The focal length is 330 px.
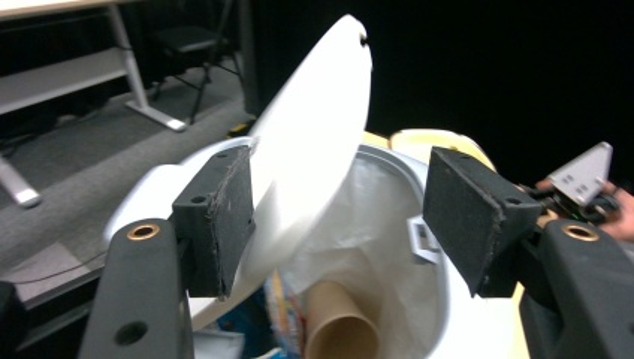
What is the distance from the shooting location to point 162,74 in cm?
226.8

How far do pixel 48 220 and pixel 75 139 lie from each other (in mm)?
629

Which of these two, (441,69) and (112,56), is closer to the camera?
(441,69)

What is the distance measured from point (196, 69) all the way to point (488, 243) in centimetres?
278.9

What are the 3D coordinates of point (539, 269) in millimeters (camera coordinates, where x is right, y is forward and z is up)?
(48, 69, -19)

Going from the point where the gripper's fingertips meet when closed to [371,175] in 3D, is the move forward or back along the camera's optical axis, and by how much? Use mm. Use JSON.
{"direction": "forward", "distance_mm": 152}

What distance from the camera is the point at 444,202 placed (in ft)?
0.325

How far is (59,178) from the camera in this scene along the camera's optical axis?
1.548 meters

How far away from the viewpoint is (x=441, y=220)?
10.2 centimetres

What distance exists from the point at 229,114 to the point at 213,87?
1.398ft

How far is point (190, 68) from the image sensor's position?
244.8cm

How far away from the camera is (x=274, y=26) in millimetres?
1432

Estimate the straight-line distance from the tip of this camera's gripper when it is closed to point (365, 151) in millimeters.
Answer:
156

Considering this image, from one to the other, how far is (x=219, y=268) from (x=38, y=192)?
1881 mm

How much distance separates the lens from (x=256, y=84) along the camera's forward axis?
1.582 meters

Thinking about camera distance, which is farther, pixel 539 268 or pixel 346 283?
pixel 346 283

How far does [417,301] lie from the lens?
27.2cm

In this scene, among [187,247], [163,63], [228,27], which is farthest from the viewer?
[163,63]

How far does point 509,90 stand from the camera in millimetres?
920

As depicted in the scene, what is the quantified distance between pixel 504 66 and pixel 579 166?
58.1 centimetres

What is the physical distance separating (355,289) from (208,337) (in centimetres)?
22.0

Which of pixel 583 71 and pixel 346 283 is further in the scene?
pixel 583 71

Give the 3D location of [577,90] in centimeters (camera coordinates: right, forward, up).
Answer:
(65.3, 80.5, 22.4)

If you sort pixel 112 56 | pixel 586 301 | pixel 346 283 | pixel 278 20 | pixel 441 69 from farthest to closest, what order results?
pixel 112 56 → pixel 278 20 → pixel 441 69 → pixel 346 283 → pixel 586 301

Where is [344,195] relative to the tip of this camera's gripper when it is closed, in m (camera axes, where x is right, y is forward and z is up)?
(0.014, 0.166, -0.011)

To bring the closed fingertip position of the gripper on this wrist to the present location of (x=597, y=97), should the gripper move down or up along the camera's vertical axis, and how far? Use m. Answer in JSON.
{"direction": "up", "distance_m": 0.201}

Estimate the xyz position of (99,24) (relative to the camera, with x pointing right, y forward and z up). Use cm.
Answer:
(-122.0, 180.2, 86.9)
